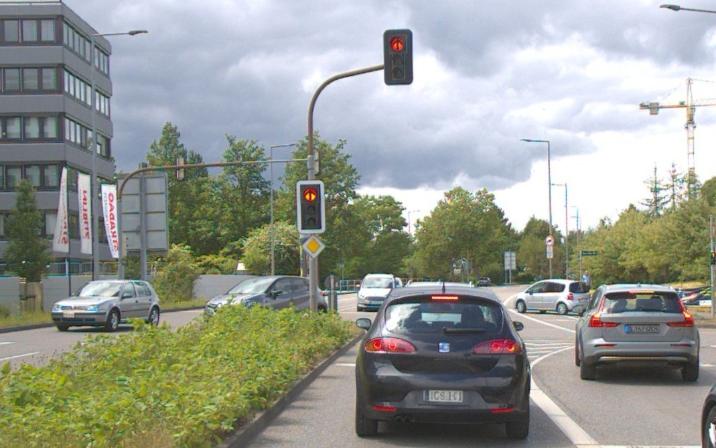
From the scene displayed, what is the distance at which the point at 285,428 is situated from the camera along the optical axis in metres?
11.1

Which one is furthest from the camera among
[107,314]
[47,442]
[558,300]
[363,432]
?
[558,300]

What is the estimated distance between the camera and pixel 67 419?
336 inches

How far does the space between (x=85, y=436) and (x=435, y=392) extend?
381cm

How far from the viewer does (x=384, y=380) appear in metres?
10.2

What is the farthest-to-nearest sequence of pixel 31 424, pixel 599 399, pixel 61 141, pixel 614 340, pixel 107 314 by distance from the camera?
pixel 61 141 > pixel 107 314 > pixel 614 340 > pixel 599 399 > pixel 31 424

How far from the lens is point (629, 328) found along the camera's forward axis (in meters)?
15.7

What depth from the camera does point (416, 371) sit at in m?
10.1

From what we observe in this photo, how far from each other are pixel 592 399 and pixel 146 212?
37.1 meters

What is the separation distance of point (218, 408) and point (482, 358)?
2.63m

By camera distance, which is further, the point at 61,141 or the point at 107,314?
the point at 61,141

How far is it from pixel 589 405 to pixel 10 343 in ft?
54.9

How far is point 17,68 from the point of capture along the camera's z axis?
265ft

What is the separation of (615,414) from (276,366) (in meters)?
4.05

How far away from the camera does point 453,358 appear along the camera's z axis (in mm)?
10063

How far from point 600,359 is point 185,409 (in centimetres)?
883

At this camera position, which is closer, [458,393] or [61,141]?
[458,393]

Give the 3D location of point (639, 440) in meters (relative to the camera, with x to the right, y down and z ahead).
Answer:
(2.74, 2.01, 10.27)

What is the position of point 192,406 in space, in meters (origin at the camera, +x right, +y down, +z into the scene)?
(-1.44, 1.52, 9.52)

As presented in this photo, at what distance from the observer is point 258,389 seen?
10153 mm

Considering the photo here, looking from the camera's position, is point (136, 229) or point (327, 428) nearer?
point (327, 428)

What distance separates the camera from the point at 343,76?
24693 millimetres

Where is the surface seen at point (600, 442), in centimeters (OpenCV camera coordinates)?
(235, 202, 1025)
